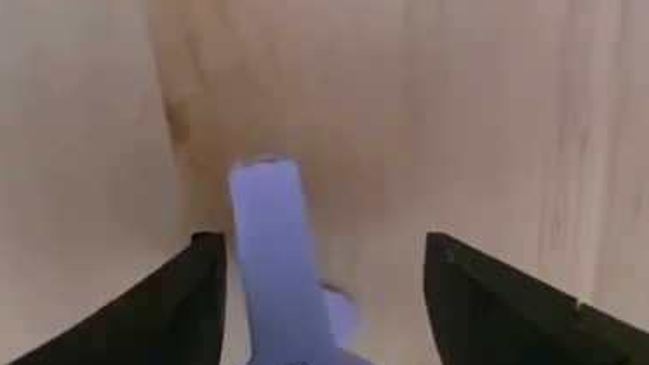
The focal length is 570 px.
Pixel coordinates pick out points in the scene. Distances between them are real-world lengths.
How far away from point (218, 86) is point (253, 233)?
0.096ft

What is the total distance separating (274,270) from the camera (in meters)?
0.092

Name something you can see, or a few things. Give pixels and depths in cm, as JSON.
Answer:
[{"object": "lavender stapler remover", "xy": [277, 317], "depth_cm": 9.2}]

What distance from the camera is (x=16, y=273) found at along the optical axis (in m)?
0.102

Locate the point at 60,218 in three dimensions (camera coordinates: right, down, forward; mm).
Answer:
(-49, 7, 101)

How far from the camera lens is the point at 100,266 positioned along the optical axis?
0.107 meters

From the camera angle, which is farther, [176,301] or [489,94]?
[489,94]

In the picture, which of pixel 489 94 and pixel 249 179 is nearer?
pixel 249 179

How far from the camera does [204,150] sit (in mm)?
105

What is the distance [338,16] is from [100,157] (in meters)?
0.051

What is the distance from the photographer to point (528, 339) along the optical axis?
0.073 m

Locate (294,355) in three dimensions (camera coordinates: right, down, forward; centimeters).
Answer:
(-0.5, 2.8, 9.2)

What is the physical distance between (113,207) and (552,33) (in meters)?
0.094

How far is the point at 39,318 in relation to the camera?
107 mm

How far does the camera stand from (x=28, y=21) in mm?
89

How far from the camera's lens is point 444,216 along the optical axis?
0.125 metres

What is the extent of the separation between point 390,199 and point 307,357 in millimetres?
41
